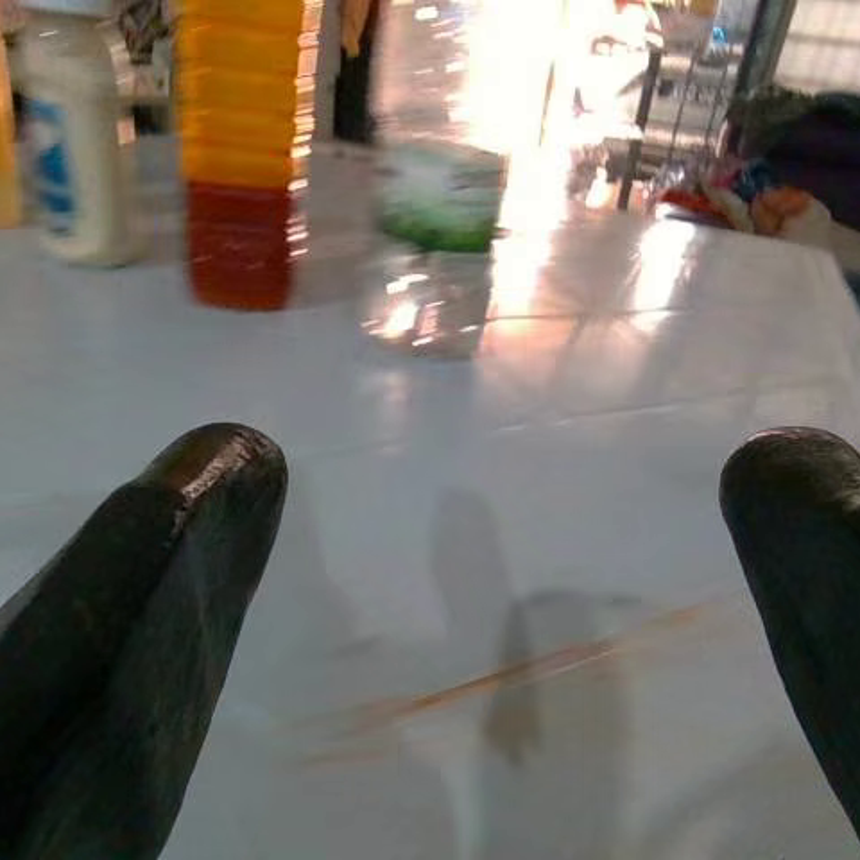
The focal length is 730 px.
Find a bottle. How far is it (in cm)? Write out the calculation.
Pixel: (72, 52)
Opposite edges: (30, 136), (132, 126)
Size in the image = sqrt((132 - 30)^2 + (136 - 126)^2) = 102 px
True size ≈ 4.8 cm
Depth = focal length * true size / size in the image = 730 * 4.8 / 102 = 34.4 cm
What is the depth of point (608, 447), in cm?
27.9
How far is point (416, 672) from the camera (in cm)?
16.8
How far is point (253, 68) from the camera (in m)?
0.304
